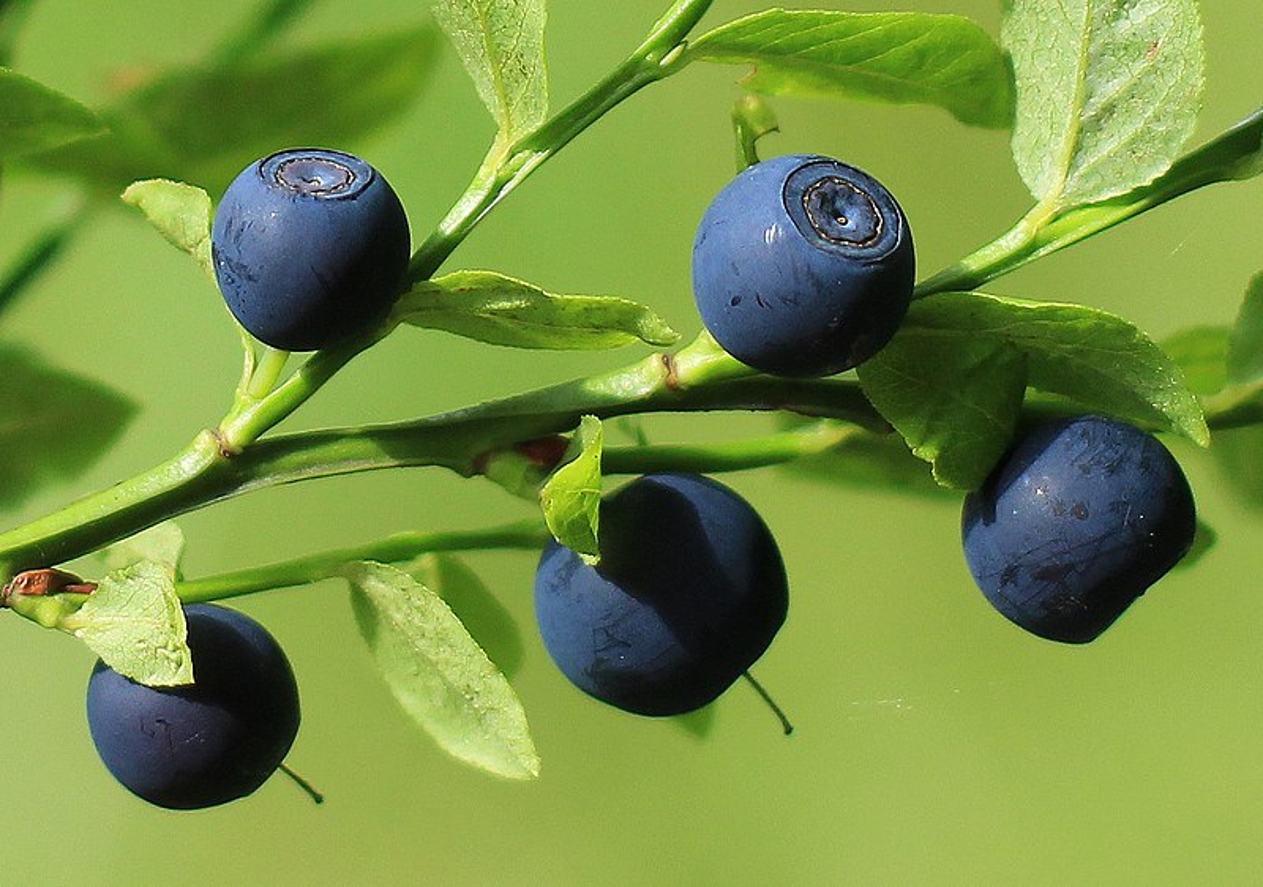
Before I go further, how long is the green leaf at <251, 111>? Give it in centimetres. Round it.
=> Roughly 2 centimeters.
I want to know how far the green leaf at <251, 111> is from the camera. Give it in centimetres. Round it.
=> Roughly 10 centimeters.
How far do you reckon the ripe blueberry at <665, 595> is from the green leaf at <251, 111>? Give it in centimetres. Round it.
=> Roughly 4 centimeters.
